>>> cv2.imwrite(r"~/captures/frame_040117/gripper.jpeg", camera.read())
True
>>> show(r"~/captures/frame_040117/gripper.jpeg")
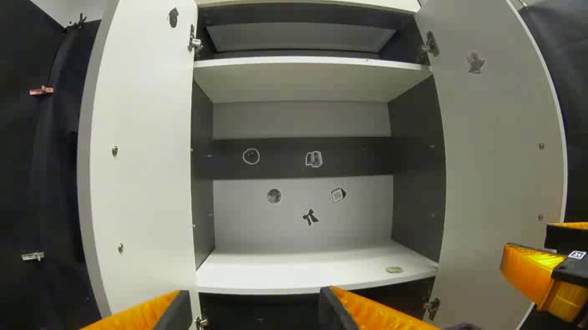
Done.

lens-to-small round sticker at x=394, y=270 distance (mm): 460
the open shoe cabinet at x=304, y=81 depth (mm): 570
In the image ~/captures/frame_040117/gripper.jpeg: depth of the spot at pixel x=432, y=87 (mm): 493
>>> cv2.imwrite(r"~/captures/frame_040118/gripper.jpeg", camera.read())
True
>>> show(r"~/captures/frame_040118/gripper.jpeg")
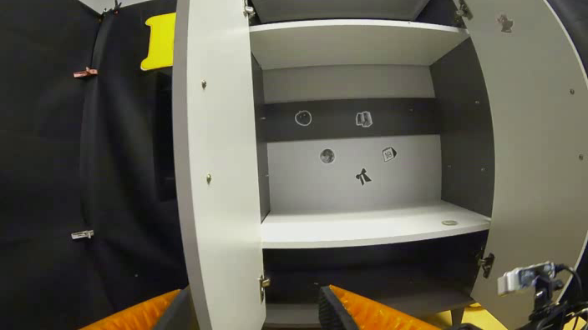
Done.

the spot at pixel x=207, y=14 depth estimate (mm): 243
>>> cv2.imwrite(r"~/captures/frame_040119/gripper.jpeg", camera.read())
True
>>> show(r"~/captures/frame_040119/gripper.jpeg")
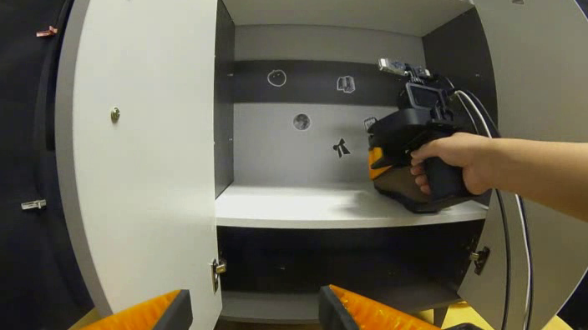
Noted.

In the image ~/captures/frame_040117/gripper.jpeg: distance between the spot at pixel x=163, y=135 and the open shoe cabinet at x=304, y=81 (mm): 362
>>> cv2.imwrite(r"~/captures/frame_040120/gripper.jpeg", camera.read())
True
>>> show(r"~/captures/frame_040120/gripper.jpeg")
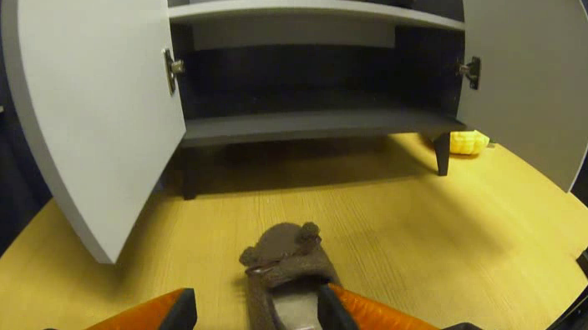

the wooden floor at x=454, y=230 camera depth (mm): 348
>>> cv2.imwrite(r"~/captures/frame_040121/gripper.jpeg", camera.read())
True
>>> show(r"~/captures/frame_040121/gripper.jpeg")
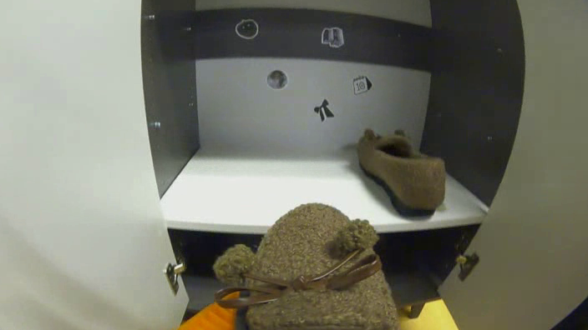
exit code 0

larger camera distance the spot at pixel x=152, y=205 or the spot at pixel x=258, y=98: spot at pixel x=258, y=98
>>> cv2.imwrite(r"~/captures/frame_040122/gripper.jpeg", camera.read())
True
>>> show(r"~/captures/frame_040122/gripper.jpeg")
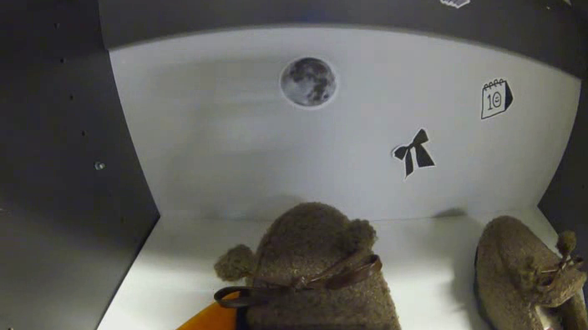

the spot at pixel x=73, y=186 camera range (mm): 142
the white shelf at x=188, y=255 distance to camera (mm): 229
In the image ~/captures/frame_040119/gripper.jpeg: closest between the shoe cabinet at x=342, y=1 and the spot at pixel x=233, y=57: shoe cabinet at x=342, y=1
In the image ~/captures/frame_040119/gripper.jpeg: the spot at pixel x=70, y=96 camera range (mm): 91
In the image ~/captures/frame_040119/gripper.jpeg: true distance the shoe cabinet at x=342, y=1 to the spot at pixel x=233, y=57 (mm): 301
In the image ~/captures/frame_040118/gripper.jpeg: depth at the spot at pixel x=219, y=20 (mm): 281
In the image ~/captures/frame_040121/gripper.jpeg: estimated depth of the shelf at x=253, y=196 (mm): 367
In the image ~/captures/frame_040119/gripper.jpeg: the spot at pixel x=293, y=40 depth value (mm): 602
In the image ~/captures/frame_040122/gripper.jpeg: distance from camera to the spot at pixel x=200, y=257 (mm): 229
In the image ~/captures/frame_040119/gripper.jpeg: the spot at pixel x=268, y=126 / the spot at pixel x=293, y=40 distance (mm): 263
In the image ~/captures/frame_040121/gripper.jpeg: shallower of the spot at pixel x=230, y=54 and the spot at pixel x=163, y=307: spot at pixel x=163, y=307
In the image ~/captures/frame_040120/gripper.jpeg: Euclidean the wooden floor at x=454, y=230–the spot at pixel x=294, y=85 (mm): 474
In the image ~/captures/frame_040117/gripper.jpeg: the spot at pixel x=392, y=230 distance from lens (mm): 710
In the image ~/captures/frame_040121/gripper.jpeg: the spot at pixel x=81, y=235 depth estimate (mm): 139
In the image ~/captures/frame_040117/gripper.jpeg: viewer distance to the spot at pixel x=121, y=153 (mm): 208
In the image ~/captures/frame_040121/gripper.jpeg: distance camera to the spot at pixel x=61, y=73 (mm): 111
